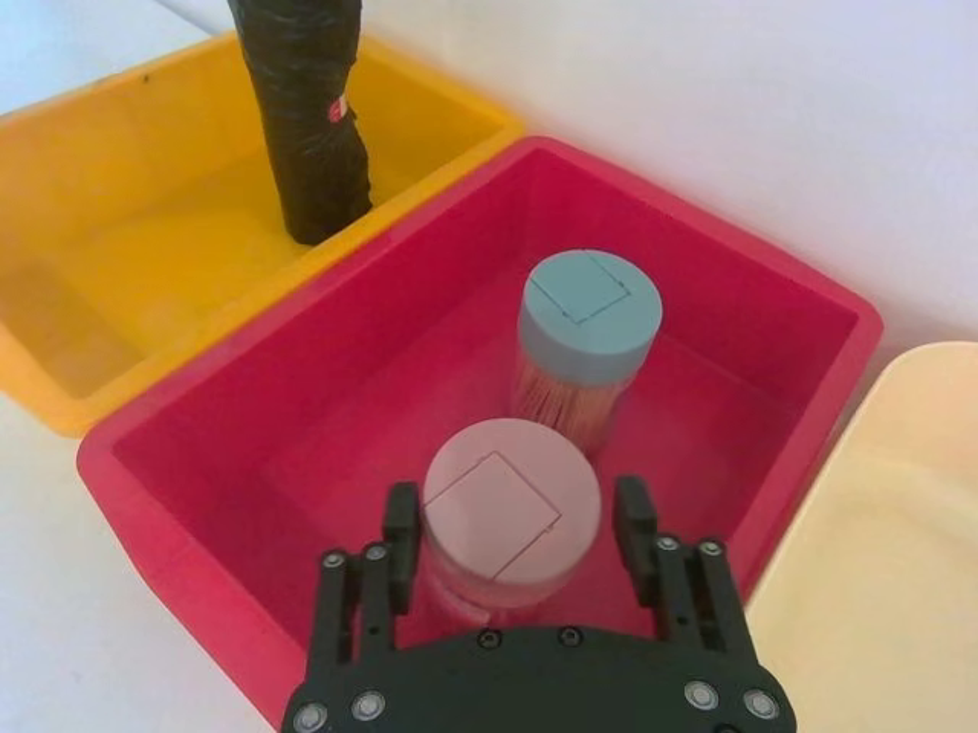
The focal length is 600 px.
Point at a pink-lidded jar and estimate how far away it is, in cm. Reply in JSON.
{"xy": [508, 509], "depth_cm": 15.9}
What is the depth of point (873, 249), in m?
0.259
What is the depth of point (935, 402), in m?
0.242
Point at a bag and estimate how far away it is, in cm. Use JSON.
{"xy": [315, 122], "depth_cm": 26.9}
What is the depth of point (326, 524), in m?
0.240
